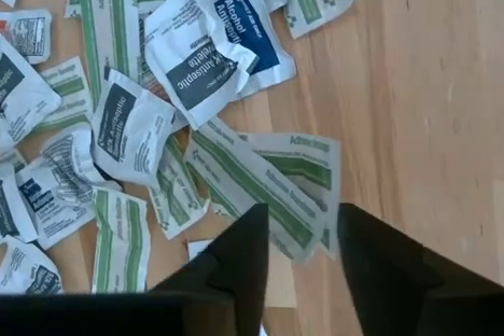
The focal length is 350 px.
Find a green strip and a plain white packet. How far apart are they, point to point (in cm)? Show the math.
Green strip: pixel (285, 217), depth: about 15.1 cm
Plain white packet: pixel (17, 93), depth: about 20.2 cm
Offset across the image: about 16.7 cm
Depth offset = 20.2 - 15.1 = 5.1 cm
Total distance = sqrt(offset across the image^2 + depth offset^2) = sqrt(16.7^2 + 5.1^2) = 17.5 cm
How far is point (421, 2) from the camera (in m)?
0.14
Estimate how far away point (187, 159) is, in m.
0.18
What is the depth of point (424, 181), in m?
0.14
